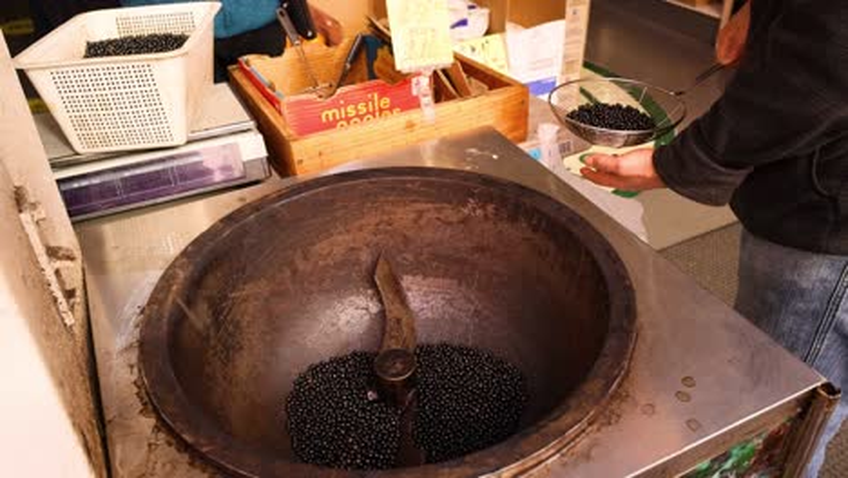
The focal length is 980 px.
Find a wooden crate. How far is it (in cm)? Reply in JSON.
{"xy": [386, 129], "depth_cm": 147.4}
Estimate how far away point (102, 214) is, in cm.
137.4
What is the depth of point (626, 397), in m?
1.049
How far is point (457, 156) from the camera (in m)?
1.415
